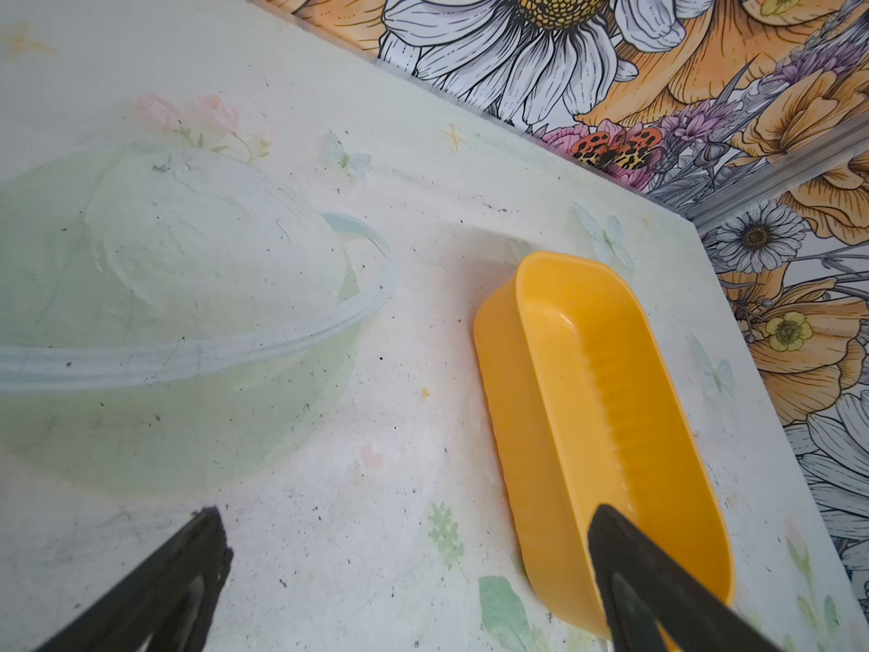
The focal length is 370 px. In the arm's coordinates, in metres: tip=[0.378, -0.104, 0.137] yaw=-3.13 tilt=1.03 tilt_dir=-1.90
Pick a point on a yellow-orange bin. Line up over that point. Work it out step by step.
Yellow-orange bin: at (589, 421)
Spot straight below the gripper: (288, 530)
Error right in the picture ≈ 0.262 m
Error up in the picture ≈ 0.079 m
Picture right, in the arm's axes = (cos(yaw), sin(yaw)) = (cos(-3.13), sin(-3.13)) = (-1.000, -0.012)
Picture up, in the arm's axes = (-sin(yaw), cos(yaw)) = (0.012, -1.000)
Move = error right · picture right + error up · picture up = 0.262 · (-1.000, -0.012) + 0.079 · (0.012, -1.000) = (-0.261, -0.082) m
New position = tip + move = (0.378, -0.104) + (-0.261, -0.082) = (0.117, -0.186) m
Distance to move = √((-0.261)² + (-0.082)²) = 0.274 m
Lined up already (within 0.02 m)? 0.274 ≥ 0.02, so no
